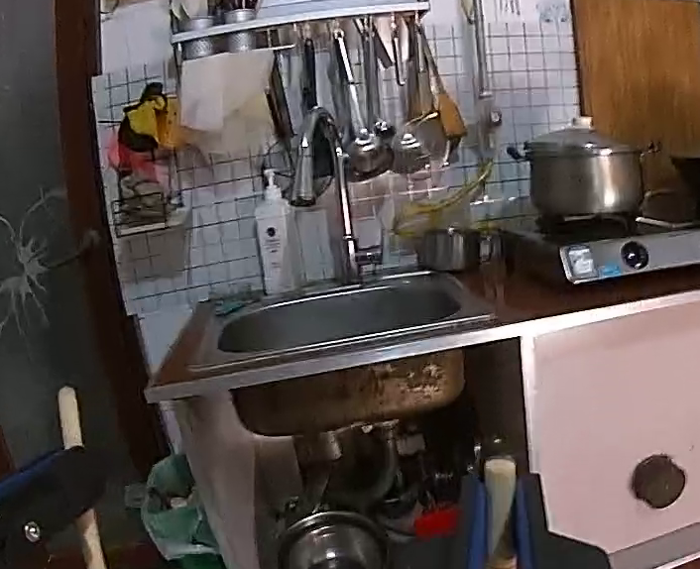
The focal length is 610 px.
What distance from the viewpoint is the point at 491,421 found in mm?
1187

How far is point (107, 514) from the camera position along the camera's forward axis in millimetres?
1579

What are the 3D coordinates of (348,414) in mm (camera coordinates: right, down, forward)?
(-6, 222, 1038)

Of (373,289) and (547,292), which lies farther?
(373,289)

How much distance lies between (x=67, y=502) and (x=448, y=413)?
1.293 m

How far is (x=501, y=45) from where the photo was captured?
4.642ft

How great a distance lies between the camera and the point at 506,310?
3.337 ft

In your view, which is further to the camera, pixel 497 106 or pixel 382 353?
pixel 497 106

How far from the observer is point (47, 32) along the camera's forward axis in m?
1.333

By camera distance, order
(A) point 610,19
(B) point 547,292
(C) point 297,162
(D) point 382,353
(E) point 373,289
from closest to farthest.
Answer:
(D) point 382,353 < (B) point 547,292 < (C) point 297,162 < (E) point 373,289 < (A) point 610,19

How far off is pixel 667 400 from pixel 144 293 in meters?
1.231

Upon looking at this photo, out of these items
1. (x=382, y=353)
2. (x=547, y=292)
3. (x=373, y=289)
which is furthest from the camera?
(x=373, y=289)

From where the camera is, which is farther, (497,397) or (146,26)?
(146,26)

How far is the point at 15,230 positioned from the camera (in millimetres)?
1429

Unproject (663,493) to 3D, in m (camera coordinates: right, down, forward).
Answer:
(0.654, 0.446, 1.120)

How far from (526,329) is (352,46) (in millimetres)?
798

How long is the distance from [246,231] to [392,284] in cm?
38.9

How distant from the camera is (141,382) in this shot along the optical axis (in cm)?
151.3

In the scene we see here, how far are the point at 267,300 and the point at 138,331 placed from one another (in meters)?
0.392

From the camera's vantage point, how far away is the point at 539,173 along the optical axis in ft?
3.891

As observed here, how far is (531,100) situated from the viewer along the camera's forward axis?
1.447 meters

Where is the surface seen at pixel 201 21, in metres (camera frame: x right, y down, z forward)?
(-0.360, -0.588, 1.272)

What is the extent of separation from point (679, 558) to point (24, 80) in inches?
76.79
